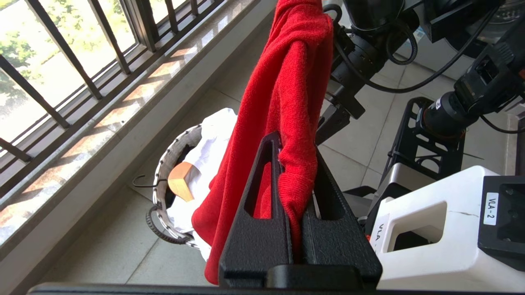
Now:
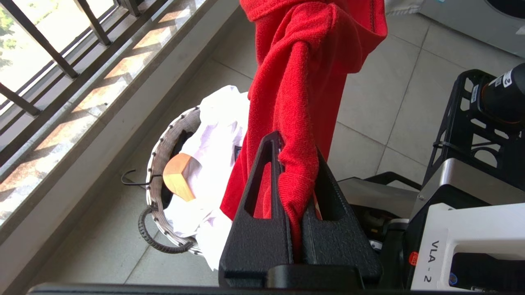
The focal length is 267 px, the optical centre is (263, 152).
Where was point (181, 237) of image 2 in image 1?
[180, 232]
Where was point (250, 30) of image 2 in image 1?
[247, 65]
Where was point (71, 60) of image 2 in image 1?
[98, 85]
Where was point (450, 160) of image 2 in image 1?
[397, 164]
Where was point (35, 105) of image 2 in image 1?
[66, 119]
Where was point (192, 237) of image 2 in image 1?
[189, 233]
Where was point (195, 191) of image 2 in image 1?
[194, 194]
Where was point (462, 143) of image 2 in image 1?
[408, 152]
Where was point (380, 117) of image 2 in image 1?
[362, 142]
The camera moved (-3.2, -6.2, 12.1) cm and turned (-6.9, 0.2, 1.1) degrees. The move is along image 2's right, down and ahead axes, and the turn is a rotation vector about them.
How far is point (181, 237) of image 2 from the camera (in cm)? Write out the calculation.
Same point in image 1: (180, 232)
Lens distortion: small
With the camera's turn undone = (180, 232) rotated by (6.9, -0.2, -1.1) degrees = (183, 200)
Disparity in y = 200 - 237 = -37 px
Pixels from centre = 200 - 152 = 48 px
Depth = (focal length × move down - pixels from centre × move ahead) / disparity = (267 × (-6.2) - 48 × 12.1) / (-37) = (-1655.4 - 580.8) / (-37) = -2236.2 / (-37) = 60.4 cm
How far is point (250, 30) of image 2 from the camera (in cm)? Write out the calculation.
Same point in image 1: (247, 65)
Lens distortion: small
With the camera's turn undone = (247, 65) rotated by (6.9, -0.2, -1.1) degrees = (243, 28)
Disparity in x = 243 - 250 = -7 px, too small to triangulate
Estimated depth ≈ 124.4 cm
